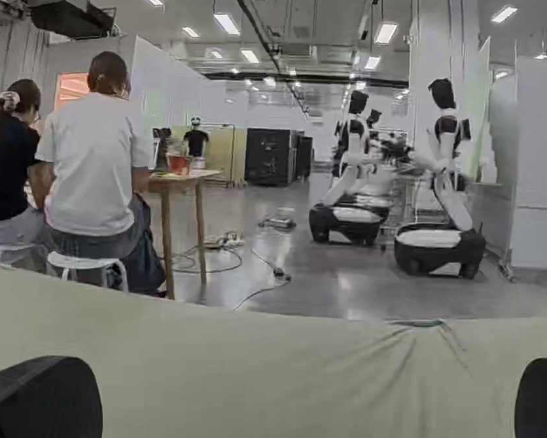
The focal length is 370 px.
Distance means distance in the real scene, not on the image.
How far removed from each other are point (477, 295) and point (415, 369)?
6.276 ft

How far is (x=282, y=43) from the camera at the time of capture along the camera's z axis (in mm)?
7711

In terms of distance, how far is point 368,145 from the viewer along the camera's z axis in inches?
135.95

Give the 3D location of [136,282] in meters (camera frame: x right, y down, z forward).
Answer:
(-0.671, 0.318, 1.746)

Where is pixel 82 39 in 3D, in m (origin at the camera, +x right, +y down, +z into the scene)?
(-3.889, -3.410, 6.229)

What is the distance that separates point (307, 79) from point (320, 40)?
3.831ft

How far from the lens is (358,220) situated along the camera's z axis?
348.6 cm

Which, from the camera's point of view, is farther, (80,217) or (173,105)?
(173,105)

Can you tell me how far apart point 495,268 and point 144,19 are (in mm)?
7655

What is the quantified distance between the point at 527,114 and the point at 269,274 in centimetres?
232.5

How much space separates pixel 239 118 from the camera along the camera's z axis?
7.86 meters

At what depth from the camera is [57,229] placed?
132.1cm

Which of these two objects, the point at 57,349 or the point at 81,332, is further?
the point at 81,332

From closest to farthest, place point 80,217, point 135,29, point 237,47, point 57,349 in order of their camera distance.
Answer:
point 57,349
point 80,217
point 135,29
point 237,47

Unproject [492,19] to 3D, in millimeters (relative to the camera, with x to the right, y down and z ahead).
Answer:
(3993, -3618, 5343)

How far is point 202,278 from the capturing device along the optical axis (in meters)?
2.44

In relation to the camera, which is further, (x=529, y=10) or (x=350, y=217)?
(x=529, y=10)

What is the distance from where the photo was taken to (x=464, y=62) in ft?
16.00

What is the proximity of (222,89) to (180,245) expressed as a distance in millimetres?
5615

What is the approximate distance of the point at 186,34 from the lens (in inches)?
294.31

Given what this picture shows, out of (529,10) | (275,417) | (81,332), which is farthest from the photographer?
(529,10)

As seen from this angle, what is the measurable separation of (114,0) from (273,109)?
4095 mm

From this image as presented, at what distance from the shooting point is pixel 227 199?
6130mm
